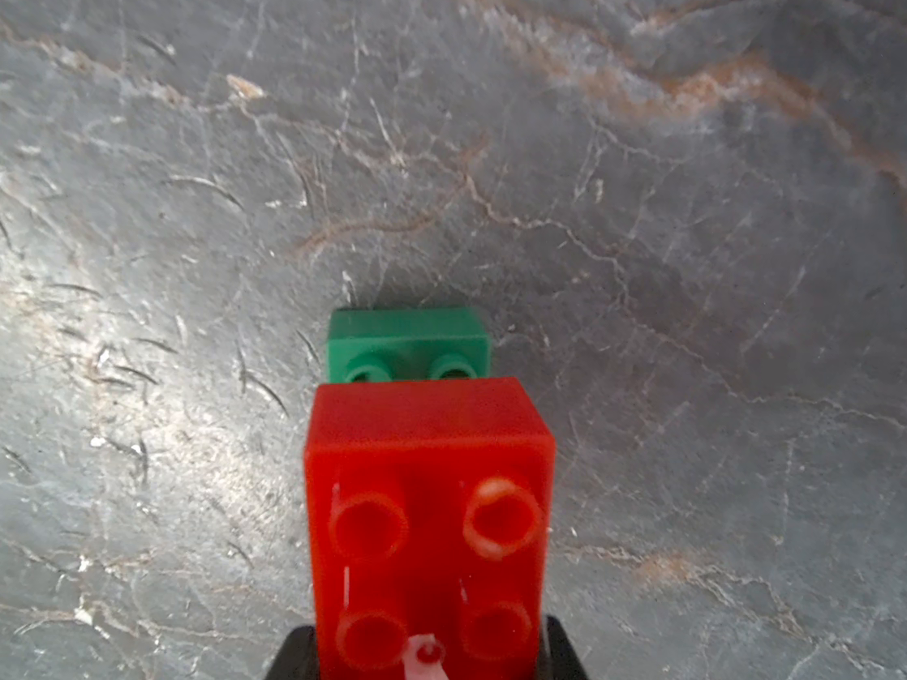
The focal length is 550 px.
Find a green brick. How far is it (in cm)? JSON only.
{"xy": [383, 346], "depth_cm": 10.8}
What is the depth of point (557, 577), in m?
0.148
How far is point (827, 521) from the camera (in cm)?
15.0
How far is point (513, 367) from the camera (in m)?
0.127
